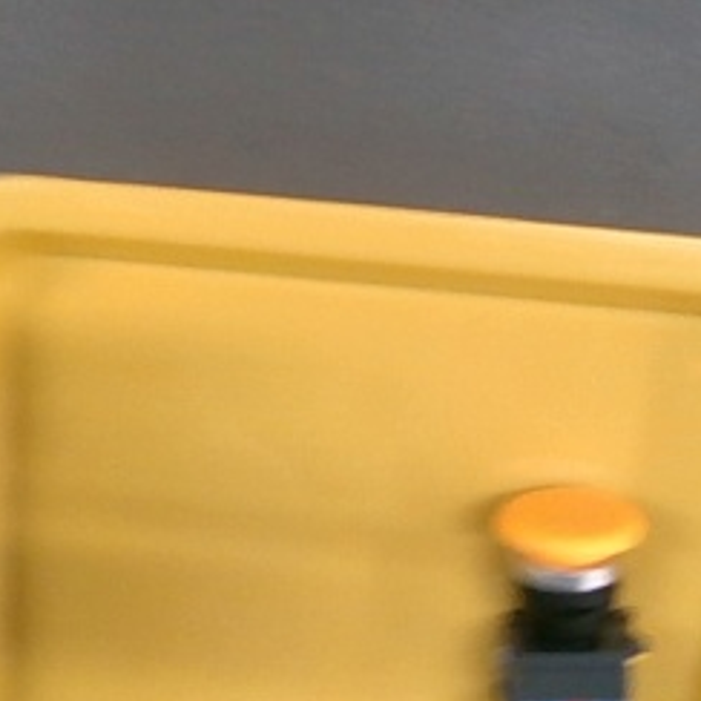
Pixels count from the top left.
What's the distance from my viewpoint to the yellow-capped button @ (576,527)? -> 0.307 m
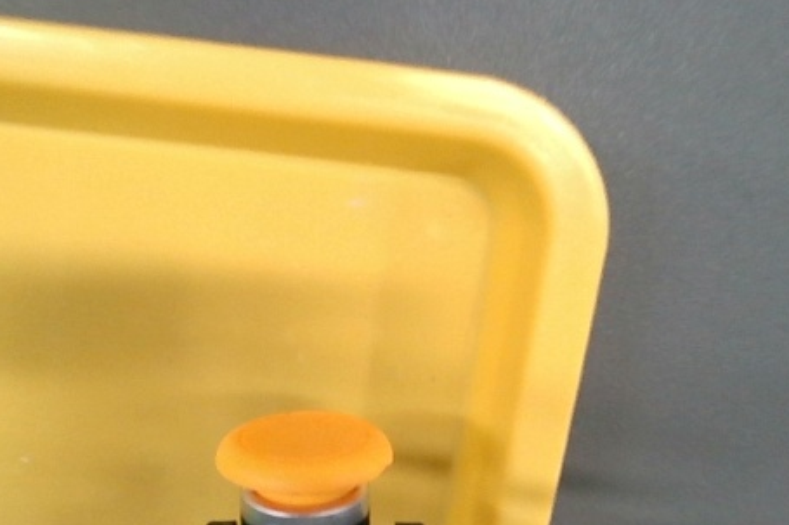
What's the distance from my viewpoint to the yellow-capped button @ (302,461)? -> 0.138 m
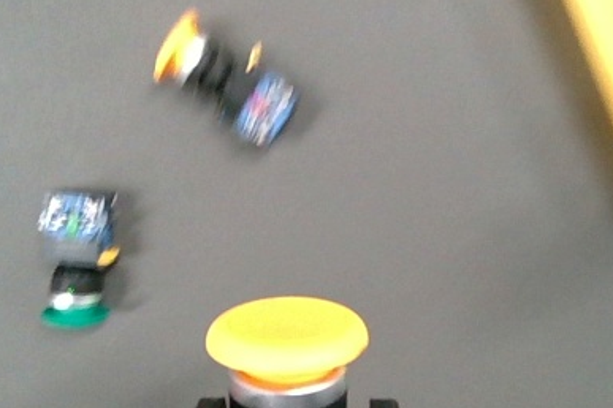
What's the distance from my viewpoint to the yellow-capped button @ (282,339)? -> 0.139 m
